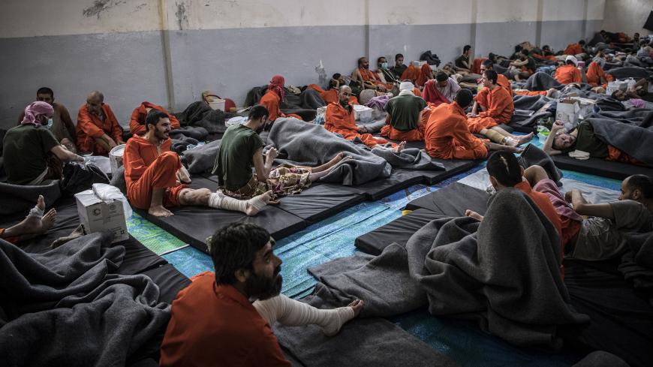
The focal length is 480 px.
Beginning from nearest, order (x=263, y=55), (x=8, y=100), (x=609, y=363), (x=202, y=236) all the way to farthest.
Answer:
(x=609, y=363) → (x=202, y=236) → (x=8, y=100) → (x=263, y=55)

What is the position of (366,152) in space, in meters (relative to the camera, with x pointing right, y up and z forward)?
(0.51, 0.39, 6.06)

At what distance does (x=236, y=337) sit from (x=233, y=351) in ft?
0.21

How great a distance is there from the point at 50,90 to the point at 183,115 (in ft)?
7.61

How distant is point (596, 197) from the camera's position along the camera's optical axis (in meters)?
5.23

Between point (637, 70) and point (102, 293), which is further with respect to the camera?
point (637, 70)

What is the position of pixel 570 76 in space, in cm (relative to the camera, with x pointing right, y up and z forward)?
(552, 242, 1075)

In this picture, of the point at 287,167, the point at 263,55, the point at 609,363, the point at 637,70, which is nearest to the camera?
the point at 609,363

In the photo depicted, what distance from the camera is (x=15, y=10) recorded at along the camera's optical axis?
689 cm

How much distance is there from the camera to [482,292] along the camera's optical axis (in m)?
3.12

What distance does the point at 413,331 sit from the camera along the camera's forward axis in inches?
122

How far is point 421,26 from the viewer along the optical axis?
13.6m

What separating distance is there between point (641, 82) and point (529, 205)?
9.29 metres

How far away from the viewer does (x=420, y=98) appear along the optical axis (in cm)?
751

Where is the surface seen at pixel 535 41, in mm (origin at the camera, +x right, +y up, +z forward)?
(8103, 5499, 18453)

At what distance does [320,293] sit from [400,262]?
0.66 meters

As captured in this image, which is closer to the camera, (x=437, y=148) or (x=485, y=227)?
(x=485, y=227)

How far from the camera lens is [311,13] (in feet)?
35.2

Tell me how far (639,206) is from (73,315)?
394cm

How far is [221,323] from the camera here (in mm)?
2057

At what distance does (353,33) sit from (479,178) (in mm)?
7028

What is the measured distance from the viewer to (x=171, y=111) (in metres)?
8.87

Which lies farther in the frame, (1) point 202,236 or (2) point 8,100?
(2) point 8,100
